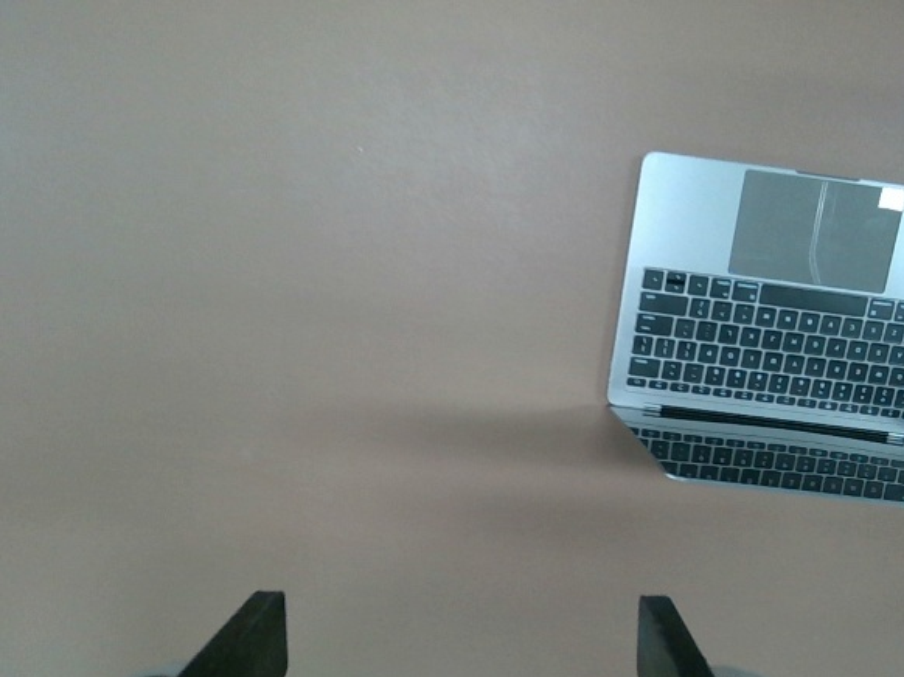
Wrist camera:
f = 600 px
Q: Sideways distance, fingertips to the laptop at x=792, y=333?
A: right by 25.7 cm
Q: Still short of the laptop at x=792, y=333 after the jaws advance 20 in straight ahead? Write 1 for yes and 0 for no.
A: 0
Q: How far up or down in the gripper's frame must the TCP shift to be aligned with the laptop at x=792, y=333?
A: up by 7.1 cm
